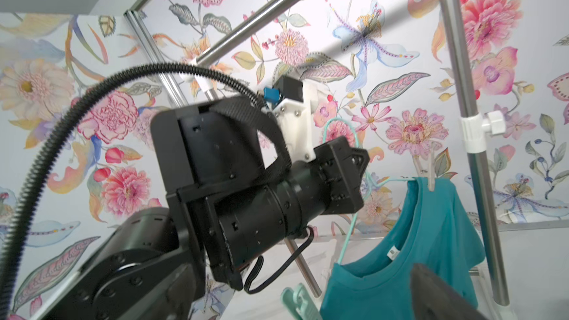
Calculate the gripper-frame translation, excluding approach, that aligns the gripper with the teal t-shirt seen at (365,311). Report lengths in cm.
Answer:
right by 6.9 cm; down by 16.2 cm
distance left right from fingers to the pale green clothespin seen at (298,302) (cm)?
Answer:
left by 0.3 cm
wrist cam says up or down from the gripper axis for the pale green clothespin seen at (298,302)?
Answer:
down
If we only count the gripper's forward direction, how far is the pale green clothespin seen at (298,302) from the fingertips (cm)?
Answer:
about 4.8 cm
